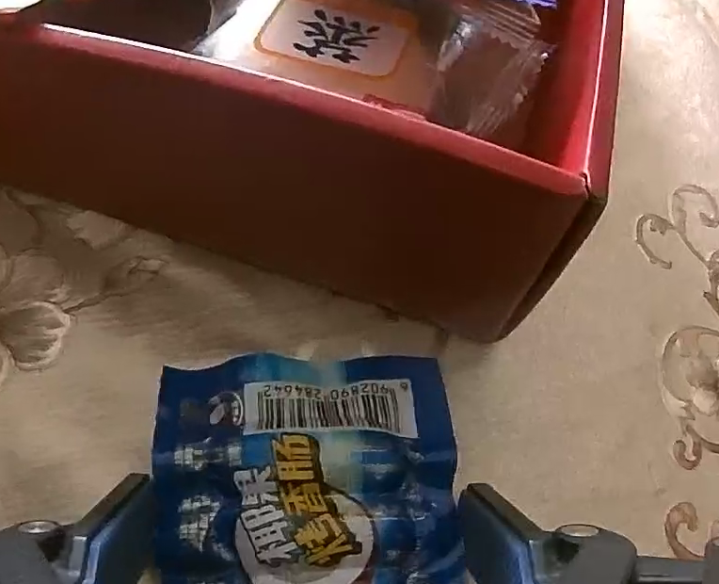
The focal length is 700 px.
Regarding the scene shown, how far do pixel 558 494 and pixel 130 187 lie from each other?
12.9 centimetres

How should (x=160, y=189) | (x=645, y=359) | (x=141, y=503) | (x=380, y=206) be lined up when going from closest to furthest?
(x=141, y=503), (x=380, y=206), (x=160, y=189), (x=645, y=359)

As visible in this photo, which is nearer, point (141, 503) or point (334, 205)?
point (141, 503)

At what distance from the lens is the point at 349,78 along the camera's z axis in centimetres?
15.7

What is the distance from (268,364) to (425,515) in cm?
4.6

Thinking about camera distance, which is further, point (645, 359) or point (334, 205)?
point (645, 359)

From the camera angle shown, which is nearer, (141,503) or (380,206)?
(141,503)

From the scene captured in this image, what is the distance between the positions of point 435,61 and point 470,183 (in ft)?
0.176

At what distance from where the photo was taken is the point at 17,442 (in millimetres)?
155

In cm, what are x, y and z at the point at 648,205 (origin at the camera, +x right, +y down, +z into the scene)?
(9.0, -2.7, 20.5)

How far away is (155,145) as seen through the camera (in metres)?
0.146

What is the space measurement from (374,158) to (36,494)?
0.109 metres

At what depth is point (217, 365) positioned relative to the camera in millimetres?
154

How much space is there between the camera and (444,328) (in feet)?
0.578

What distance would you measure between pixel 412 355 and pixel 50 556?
0.106 m

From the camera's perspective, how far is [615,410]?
175mm

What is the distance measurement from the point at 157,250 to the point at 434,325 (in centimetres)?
7.5

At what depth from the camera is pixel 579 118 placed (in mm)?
135

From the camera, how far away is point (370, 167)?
130 mm

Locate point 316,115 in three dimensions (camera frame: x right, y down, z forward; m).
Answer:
(-0.007, -0.031, 0.122)

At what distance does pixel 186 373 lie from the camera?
0.518 feet

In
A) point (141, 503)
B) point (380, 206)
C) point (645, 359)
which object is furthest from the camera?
point (645, 359)

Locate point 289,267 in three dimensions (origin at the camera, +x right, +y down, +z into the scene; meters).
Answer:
(-0.017, -0.006, 0.174)
